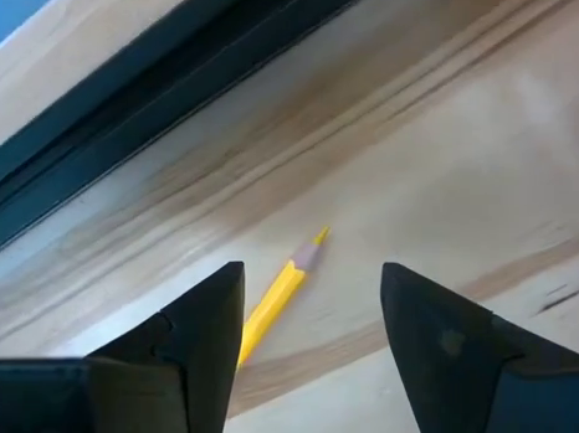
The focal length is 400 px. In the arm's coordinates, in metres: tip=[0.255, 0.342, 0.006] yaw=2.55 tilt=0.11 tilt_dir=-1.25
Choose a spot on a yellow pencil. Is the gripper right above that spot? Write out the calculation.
Yellow pencil: at (290, 278)
Where the gripper would land: (320, 262)
Gap right in the image: about -0.009 m
Gap up in the image: about -0.005 m
Image right, in the arm's axes = (cos(yaw), sin(yaw)) = (cos(2.55), sin(2.55)) = (-0.830, 0.558)
Image up, in the arm's axes = (-sin(yaw), cos(yaw)) = (-0.558, -0.830)
Move = gap right * image right + gap up * image up = -0.009 * (-0.830, 0.558) + (-0.005) * (-0.558, -0.830) = (0.010, -0.001) m
New position = tip + move = (0.255, 0.342) + (0.010, -0.001) = (0.265, 0.341) m
Length of the move = sqrt(0.010^2 + (-0.001)^2) = 0.010 m
Lined up (within 0.02 m)? 0.010 < 0.02, so yes
